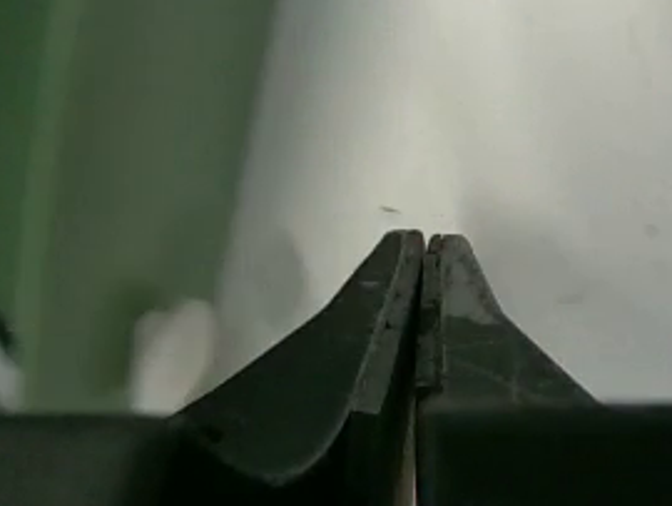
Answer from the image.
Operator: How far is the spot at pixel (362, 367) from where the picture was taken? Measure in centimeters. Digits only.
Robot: 9.4
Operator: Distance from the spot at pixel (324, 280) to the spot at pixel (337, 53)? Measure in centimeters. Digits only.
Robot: 4.7
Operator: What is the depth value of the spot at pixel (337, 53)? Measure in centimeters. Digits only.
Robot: 17.9
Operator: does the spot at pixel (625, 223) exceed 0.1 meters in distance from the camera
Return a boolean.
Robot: true
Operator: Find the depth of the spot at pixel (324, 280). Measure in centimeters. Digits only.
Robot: 19.9
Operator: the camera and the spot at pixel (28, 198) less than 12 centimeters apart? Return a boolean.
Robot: false
